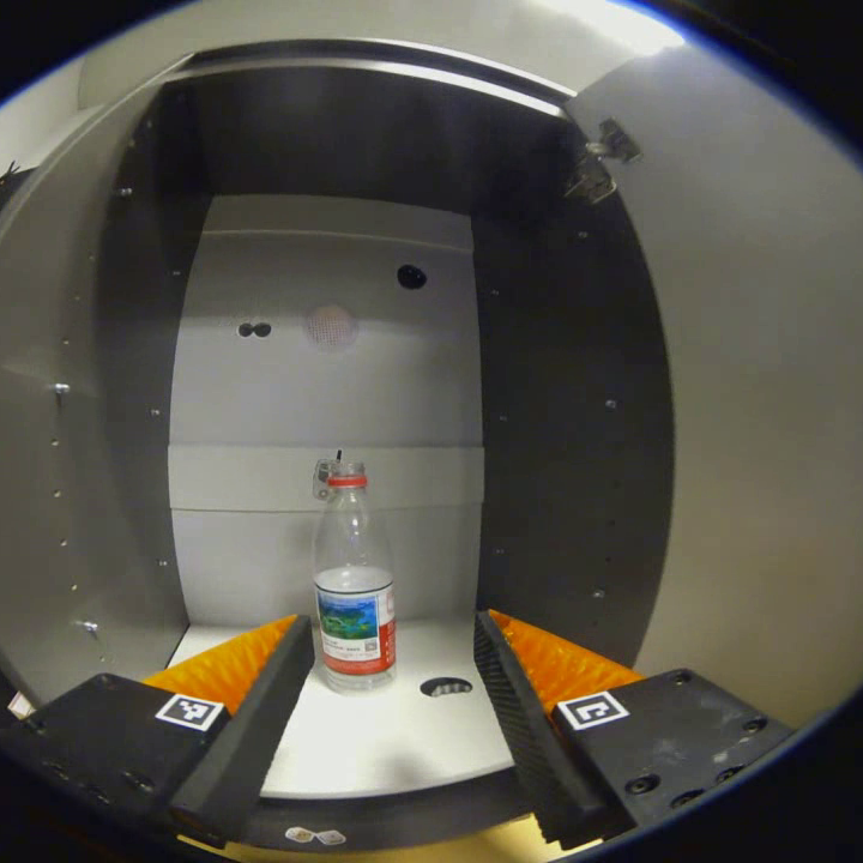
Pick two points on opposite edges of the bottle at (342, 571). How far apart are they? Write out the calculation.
True size ≈ 5.7 cm
Opposite edges: (315, 574), (391, 568)
Size in the image = sqrt((391 - 315)^2 + (574 - 568)^2) = 76 px
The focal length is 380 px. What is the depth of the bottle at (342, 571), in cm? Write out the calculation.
Distance = focal length * true size / size in the image = 380 * 5.7 / 76 = 28.5 cm
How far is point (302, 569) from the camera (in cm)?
38.8
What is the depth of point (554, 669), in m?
0.09
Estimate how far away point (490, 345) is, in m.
0.42
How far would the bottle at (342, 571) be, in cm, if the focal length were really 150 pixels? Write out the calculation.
Distance = focal length * true size / size in the image = 150 * 5.7 / 76 = 11.2 cm
